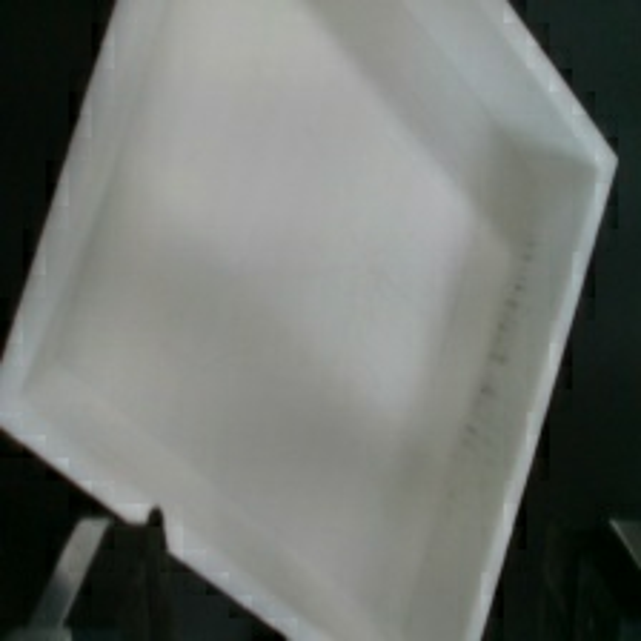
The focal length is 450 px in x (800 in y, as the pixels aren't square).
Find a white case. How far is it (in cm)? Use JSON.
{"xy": [316, 287], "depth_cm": 12.7}
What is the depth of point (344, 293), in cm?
12.9
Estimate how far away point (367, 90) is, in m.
0.128
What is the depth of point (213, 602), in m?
0.128
